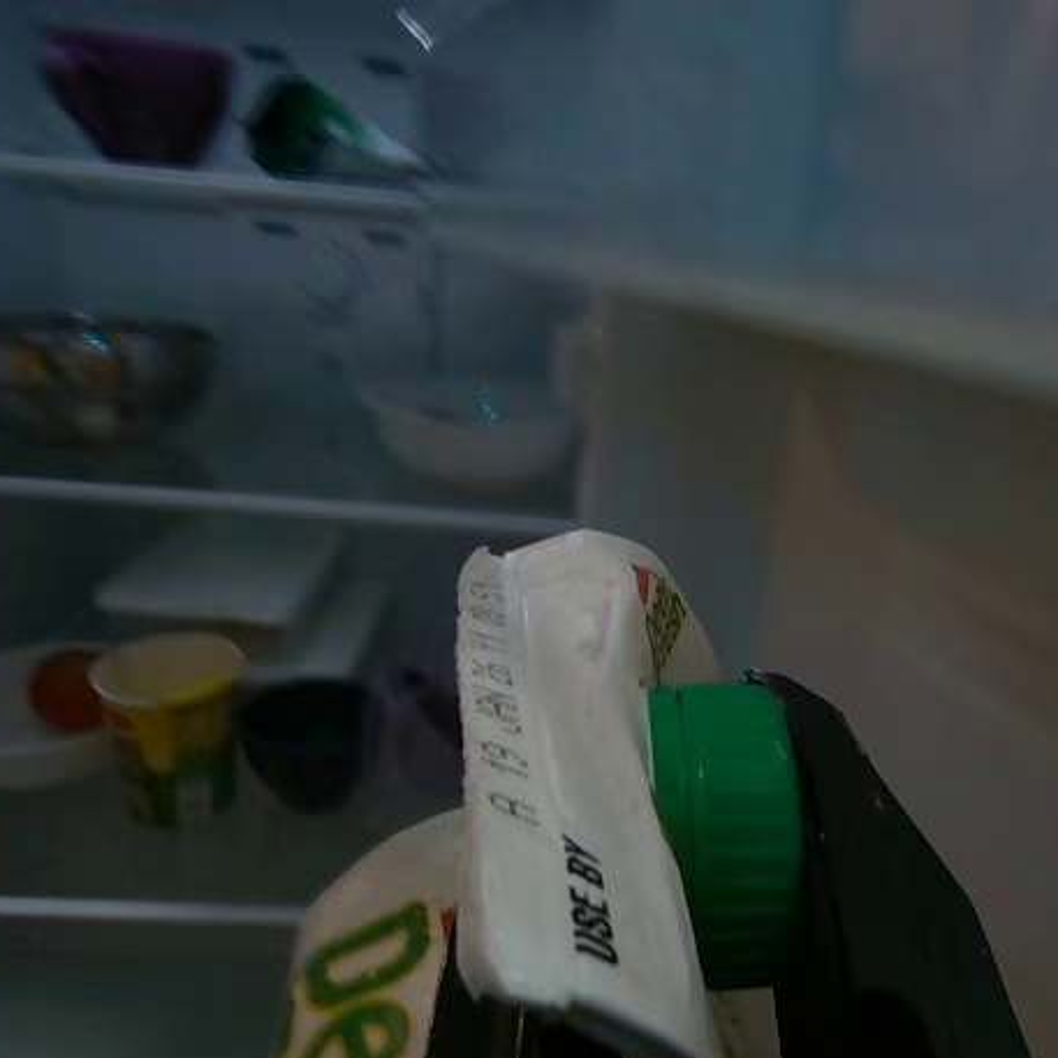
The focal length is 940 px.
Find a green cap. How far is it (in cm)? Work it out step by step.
Location: (723, 741)
Edge pixels: (712, 686), (750, 984)
Size in pixels = sqrt((750 - 712)**2 + (984 - 686)**2) = 300 px
True size ~ 2.4 cm
Depth = focal length * true size / size in pixels = 940 * 2.4 / 300 = 7.5 cm
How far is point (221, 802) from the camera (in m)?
0.673
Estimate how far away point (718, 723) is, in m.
0.079
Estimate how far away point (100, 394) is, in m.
0.671
